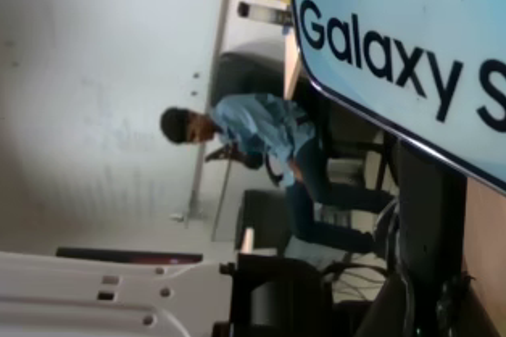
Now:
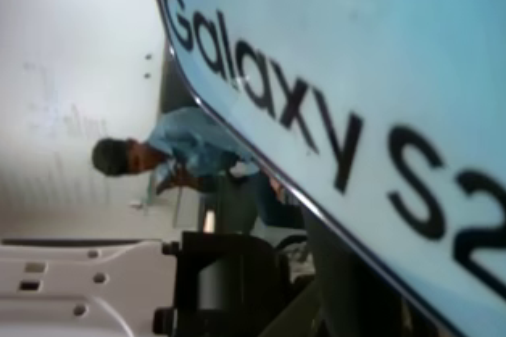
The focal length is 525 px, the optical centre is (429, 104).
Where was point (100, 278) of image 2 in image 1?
[166, 292]
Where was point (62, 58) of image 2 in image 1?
[116, 75]
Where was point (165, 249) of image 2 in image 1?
[222, 268]
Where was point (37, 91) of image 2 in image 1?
[93, 105]
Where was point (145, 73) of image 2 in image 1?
[192, 91]
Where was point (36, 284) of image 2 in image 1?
[111, 295]
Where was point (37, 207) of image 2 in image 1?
[87, 216]
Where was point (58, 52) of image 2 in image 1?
[114, 69]
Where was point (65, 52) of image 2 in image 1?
[119, 69]
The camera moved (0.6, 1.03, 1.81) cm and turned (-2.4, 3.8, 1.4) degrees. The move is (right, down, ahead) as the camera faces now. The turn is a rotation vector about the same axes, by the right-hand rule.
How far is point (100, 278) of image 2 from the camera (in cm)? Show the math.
In image 1: (166, 292)
Lens distortion: small
With the camera's turn undone = (166, 292) rotated by (2.4, -3.8, -1.4) degrees = (130, 281)
Disparity in x = 130 − 100 = 30 px
Pixels from centre = 130 − 429 = -299 px
Depth = (focal length × move right − pixels from centre × move ahead) ÷ disparity = (525 × 0.6 − (-299) × 1.81) ÷ 30 = (315 − (-541.19)) ÷ 30 = 856.19 ÷ 30 = 28.5 cm
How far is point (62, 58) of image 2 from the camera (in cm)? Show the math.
In image 1: (116, 75)
Lens distortion: too large to triangulate
Depth ≈ 232.1 cm
